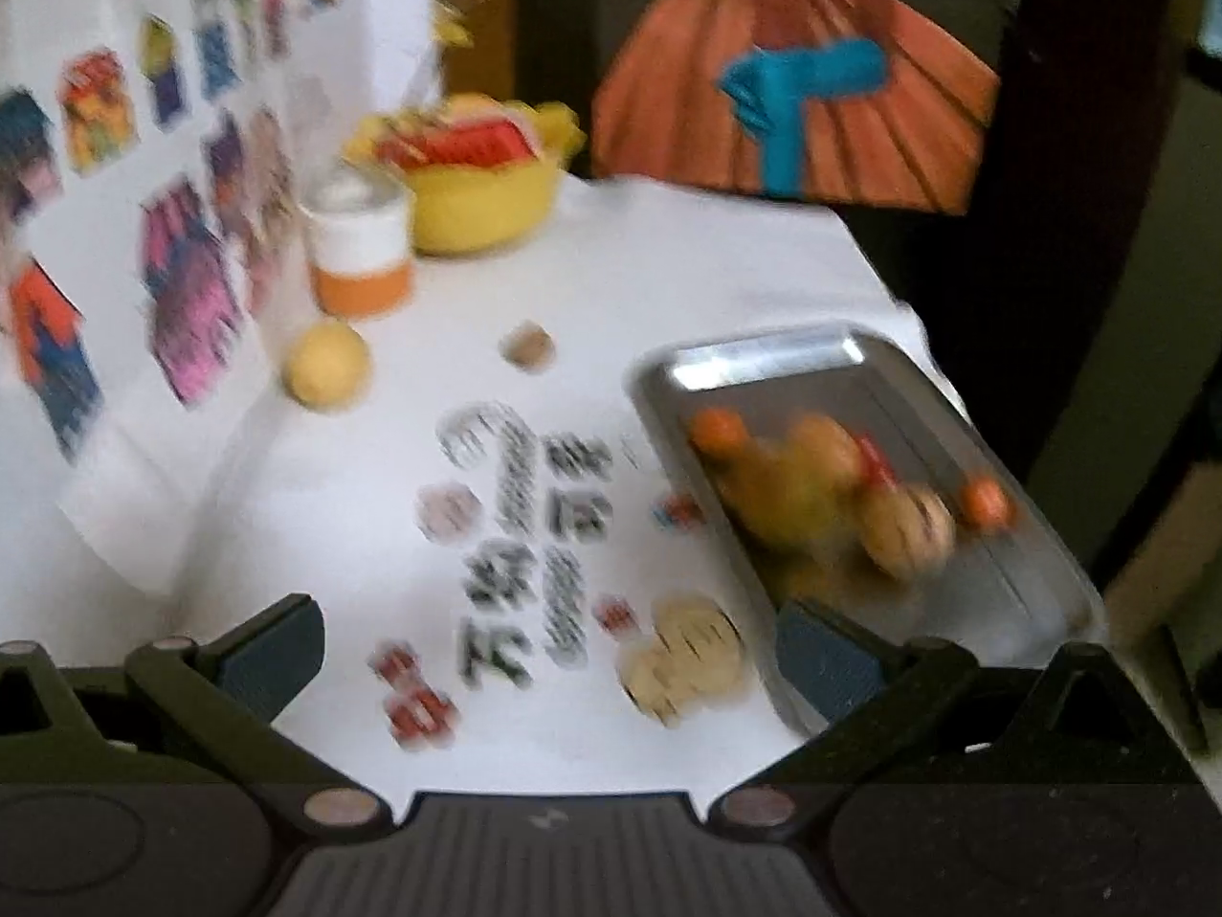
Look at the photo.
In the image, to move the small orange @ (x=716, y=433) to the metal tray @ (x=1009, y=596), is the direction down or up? down
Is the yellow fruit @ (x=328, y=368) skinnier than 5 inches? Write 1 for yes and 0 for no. 1
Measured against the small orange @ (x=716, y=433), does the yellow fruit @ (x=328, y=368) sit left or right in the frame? left
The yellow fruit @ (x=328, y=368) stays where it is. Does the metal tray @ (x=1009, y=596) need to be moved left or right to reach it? left
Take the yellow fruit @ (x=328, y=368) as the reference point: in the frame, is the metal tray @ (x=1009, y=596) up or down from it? down
